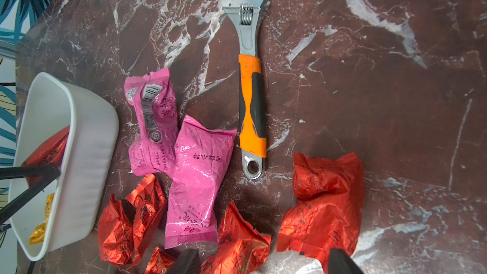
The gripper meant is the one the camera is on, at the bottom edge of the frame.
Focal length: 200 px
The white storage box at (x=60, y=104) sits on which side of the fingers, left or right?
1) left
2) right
1
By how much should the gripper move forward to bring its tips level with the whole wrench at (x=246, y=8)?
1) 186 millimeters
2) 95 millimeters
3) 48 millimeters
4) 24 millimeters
1
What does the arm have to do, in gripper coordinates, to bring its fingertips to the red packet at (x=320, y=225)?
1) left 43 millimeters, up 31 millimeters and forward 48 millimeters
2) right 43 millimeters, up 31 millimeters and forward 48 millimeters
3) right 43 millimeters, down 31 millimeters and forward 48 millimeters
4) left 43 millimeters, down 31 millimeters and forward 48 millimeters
3
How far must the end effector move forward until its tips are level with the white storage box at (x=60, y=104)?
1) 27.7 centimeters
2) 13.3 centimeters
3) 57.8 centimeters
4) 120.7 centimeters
1
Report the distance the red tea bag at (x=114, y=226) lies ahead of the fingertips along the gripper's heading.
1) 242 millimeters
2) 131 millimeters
2
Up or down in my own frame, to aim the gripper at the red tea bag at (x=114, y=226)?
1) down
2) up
1
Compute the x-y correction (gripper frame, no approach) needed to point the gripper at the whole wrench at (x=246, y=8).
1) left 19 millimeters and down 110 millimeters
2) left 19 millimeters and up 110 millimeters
2
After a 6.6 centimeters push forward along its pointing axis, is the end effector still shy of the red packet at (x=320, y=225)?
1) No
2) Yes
1
